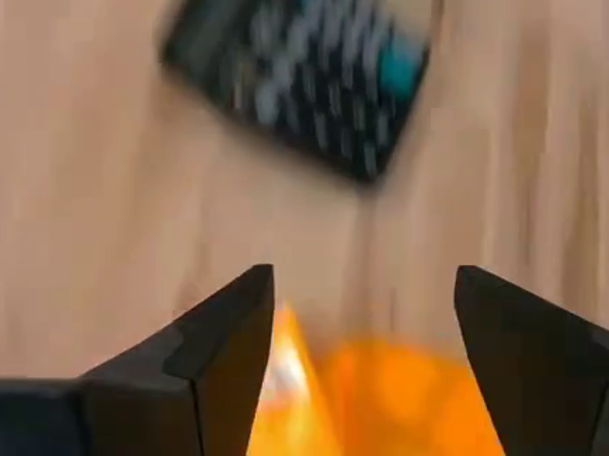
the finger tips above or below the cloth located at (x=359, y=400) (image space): above
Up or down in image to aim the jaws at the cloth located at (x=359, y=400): down
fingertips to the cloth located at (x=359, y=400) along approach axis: 0.092 metres
